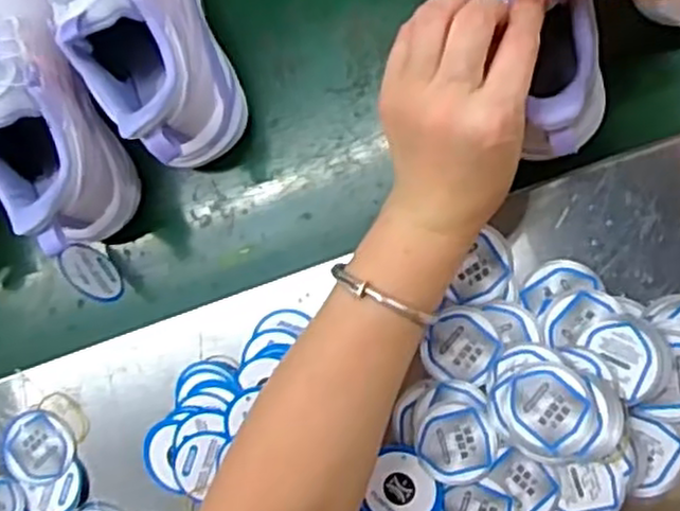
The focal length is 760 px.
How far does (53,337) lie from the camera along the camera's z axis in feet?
1.771

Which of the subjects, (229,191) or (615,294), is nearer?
(615,294)

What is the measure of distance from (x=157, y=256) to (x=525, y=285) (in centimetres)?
25.5

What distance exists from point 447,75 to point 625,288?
0.554ft

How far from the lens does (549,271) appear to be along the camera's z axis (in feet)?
1.428

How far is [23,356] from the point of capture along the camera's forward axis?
53.7 centimetres

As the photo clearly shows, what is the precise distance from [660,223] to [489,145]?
0.137 m

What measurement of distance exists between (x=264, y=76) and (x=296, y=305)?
16.0cm

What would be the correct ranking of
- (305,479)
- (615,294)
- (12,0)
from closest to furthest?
(305,479), (615,294), (12,0)

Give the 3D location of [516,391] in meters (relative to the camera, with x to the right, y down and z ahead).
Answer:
(0.100, 0.077, 0.420)

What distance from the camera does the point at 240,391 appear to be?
473mm

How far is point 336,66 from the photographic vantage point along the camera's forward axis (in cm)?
49.9

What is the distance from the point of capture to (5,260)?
564 millimetres

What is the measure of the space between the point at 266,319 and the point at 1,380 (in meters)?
0.197

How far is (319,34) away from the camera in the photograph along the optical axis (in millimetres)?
503

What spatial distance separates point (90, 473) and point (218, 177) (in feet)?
0.706

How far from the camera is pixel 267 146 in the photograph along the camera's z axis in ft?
1.694

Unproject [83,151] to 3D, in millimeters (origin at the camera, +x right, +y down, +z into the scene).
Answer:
(-158, -64, 474)

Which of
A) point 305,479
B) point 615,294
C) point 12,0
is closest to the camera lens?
point 305,479

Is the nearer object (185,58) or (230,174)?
(185,58)

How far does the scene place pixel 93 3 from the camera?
0.430 metres

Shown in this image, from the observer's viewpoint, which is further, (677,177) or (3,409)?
(3,409)

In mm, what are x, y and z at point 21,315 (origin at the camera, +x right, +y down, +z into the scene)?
(-227, 43, 547)
